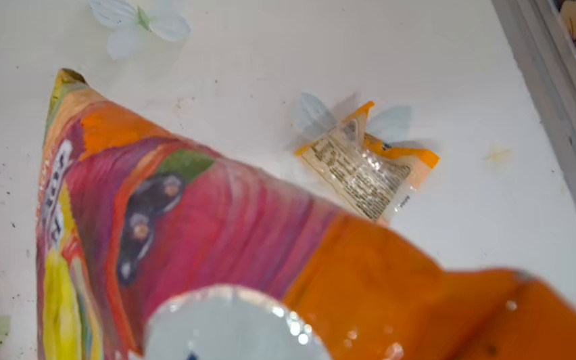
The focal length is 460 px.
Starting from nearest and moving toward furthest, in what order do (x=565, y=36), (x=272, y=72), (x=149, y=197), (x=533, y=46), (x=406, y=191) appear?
(x=149, y=197) < (x=406, y=191) < (x=272, y=72) < (x=533, y=46) < (x=565, y=36)

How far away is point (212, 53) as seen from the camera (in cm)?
45.1

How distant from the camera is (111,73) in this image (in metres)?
0.433

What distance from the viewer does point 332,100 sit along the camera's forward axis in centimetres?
44.7

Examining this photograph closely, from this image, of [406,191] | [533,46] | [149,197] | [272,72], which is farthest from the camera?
[533,46]

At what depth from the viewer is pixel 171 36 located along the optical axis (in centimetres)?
45.2

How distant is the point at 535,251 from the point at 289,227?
400mm

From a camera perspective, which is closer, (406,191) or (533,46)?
(406,191)

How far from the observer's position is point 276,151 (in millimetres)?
426

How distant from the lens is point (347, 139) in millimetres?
399

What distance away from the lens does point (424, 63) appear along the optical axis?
466 millimetres

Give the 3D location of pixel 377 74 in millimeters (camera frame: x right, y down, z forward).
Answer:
(78, -92, 458)

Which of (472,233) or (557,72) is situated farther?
(557,72)

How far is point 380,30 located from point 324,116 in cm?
10.2

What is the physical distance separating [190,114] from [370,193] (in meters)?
0.175

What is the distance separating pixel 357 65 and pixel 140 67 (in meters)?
0.211

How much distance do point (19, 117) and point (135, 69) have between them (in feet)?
0.415

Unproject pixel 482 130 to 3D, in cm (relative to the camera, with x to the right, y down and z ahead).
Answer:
(16.2, -4.1, 45.0)

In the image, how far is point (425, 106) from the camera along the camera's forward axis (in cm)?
45.3

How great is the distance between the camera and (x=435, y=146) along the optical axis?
442 millimetres

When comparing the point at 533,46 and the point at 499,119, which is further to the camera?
the point at 533,46

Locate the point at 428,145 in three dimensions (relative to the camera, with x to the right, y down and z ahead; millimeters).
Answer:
(116, -28, 441)

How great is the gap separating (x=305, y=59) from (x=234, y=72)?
6.9 centimetres
